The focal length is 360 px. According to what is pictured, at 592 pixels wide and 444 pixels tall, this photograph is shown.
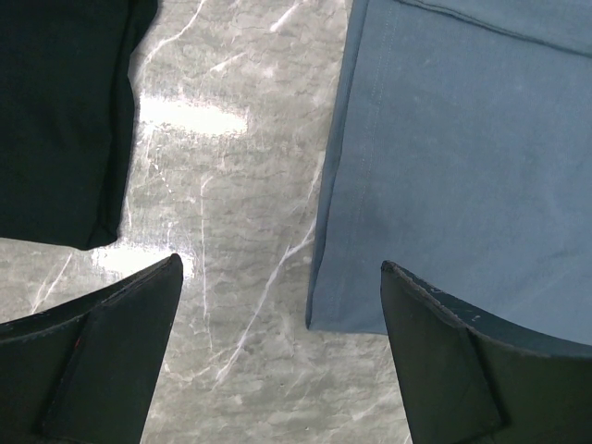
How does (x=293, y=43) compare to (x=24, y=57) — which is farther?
(x=293, y=43)

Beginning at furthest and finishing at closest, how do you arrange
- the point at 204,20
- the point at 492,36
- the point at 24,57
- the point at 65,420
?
the point at 492,36 > the point at 204,20 > the point at 24,57 > the point at 65,420

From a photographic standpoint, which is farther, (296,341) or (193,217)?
(296,341)

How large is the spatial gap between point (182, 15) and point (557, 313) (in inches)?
14.29

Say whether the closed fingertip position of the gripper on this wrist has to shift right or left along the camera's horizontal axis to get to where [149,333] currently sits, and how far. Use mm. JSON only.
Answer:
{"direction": "left", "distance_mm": 41}

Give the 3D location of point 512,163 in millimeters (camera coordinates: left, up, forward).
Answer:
(-164, 46, 270)

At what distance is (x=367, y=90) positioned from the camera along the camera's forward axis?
0.245 m

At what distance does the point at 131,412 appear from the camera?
10.6 cm

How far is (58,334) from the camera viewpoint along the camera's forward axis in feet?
0.240

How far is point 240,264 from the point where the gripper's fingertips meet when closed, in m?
0.109

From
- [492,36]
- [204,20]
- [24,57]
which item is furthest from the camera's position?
[492,36]

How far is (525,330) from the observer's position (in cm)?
8.0

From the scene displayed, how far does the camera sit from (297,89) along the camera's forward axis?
0.240 m

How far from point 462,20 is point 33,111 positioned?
0.902 ft

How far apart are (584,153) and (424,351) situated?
27.7cm

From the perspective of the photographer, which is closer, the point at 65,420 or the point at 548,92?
the point at 65,420

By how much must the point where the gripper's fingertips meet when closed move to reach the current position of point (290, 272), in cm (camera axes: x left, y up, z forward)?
(-0.3, -1.7, 11.1)

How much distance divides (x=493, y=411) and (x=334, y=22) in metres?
0.240

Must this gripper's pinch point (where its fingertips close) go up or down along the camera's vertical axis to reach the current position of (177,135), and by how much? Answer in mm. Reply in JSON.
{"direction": "up", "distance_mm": 75}

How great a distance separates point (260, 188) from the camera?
247 millimetres

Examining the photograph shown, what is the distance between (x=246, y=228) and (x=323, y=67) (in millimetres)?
120

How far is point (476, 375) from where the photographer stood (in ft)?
0.230

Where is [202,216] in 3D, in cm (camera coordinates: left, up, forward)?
(6.2, 0.5, 24.4)

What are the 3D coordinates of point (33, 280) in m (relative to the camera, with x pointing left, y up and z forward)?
(0.171, -0.037, 0.234)

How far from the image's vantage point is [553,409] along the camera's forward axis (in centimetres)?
5.4

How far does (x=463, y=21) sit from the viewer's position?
247mm

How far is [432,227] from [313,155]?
4.12 inches
